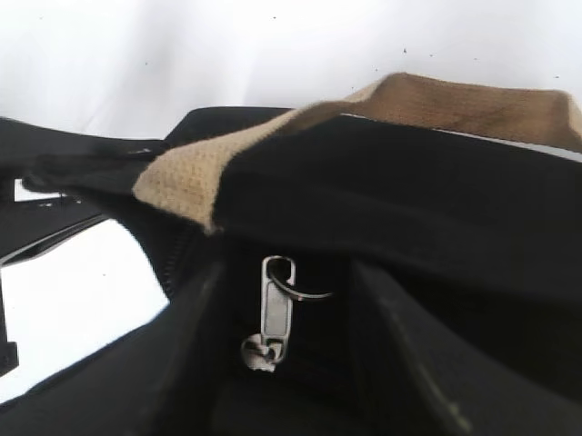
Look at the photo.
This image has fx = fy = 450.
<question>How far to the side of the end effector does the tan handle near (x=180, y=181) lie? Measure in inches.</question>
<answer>To be in line with the tan handle near (x=180, y=181), the fingertips should slide 1.1 in left.</answer>
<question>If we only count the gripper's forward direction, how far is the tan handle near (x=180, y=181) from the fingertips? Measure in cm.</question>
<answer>Only counting the approach direction, the tan handle near (x=180, y=181) is forward of the fingertip plane by 1.1 cm.</answer>
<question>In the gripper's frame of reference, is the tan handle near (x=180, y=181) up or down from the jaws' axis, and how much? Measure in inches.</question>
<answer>The up/down move of the end effector in its own frame that lines it up with the tan handle near (x=180, y=181) is 1.2 in up.</answer>
